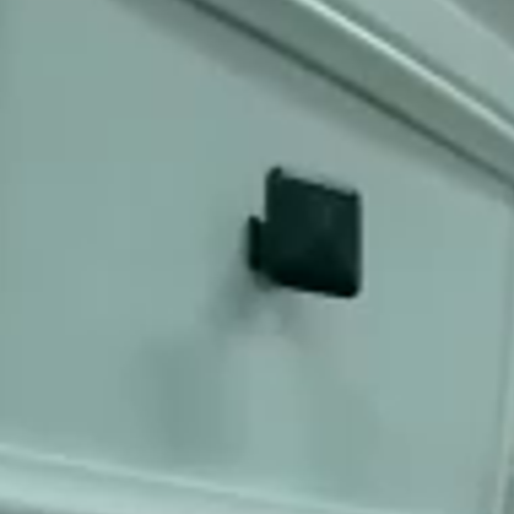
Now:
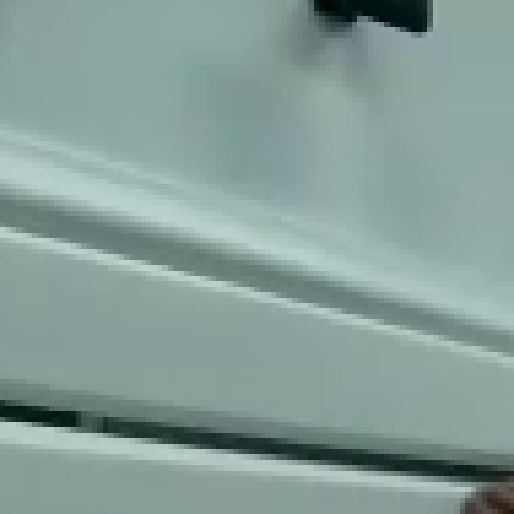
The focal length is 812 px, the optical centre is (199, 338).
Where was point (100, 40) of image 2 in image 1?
[38, 329]
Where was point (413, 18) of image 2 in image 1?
[344, 284]
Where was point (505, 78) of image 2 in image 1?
[441, 310]
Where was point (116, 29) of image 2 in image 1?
[54, 317]
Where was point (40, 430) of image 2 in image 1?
out of view
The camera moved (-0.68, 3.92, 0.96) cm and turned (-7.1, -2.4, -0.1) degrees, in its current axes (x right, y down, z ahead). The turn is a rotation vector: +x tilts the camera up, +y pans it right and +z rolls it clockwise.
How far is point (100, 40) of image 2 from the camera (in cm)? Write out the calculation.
In image 1: (38, 329)
Lens distortion: too large to triangulate
Depth ≈ 16.5 cm
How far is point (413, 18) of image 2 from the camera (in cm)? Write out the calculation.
In image 1: (344, 284)
Lens distortion: too large to triangulate
Depth ≈ 18.9 cm
